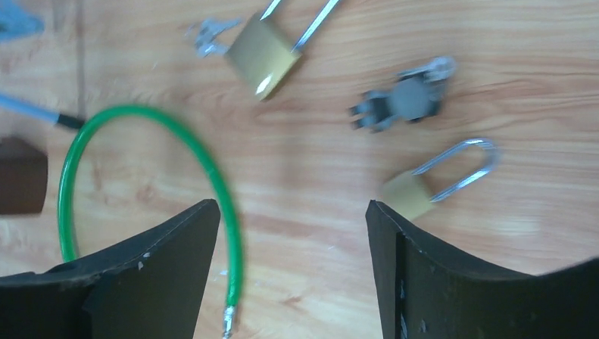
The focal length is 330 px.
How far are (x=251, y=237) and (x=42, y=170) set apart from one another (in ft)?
1.12

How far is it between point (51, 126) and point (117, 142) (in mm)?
142

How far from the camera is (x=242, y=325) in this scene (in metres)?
0.30

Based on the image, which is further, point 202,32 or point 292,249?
point 202,32

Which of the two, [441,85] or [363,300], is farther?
[363,300]

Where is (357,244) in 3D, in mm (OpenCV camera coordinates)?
(43, 56, 244)

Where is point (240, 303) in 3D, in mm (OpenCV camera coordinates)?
(-55, 124, 300)

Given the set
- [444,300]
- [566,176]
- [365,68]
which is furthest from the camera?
[365,68]

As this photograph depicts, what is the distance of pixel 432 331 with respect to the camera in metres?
0.07

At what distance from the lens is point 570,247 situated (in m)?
0.18

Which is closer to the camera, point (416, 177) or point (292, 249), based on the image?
point (416, 177)

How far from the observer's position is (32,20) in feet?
1.23

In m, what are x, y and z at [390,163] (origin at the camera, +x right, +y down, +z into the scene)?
(0.064, -0.004, 0.229)

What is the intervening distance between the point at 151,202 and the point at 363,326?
24.5 cm

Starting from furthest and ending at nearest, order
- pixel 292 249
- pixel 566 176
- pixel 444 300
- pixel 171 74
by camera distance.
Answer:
pixel 171 74 → pixel 292 249 → pixel 566 176 → pixel 444 300

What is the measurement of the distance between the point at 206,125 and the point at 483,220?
239 mm

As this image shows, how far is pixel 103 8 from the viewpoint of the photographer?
363 millimetres

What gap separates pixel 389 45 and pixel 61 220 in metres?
0.44

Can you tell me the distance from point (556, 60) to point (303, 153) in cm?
17.0

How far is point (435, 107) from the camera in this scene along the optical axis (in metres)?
0.20

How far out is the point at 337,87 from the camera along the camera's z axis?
24.3 centimetres

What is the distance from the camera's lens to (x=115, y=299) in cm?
7.1

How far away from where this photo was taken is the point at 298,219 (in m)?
0.27
